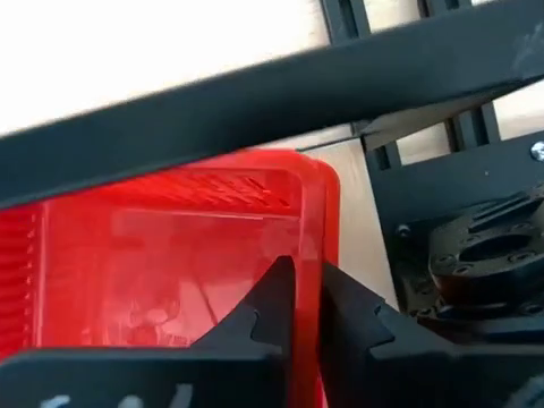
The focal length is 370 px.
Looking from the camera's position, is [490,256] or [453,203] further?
[453,203]

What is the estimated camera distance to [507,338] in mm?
72

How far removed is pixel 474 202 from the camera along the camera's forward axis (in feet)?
0.697

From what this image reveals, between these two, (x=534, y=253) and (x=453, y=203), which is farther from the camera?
(x=453, y=203)

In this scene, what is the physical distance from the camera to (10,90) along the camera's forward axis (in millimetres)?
251

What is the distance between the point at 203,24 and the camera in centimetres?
23.8

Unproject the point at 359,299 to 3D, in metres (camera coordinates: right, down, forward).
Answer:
(0.018, 0.020, 0.076)

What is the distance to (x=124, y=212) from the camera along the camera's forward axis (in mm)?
193

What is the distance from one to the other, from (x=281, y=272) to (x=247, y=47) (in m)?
0.188

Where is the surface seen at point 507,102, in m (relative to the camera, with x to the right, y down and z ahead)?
(0.142, -0.061, 0.222)

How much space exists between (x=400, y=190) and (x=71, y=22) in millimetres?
241

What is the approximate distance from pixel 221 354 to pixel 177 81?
236 mm

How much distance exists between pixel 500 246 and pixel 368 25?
17.4 cm

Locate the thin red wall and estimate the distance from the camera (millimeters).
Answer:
(308, 261), 79 millimeters

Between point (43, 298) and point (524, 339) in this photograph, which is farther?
point (43, 298)

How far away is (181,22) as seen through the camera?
0.786ft

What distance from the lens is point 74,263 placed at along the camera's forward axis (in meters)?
0.194

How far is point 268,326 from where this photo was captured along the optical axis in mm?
64
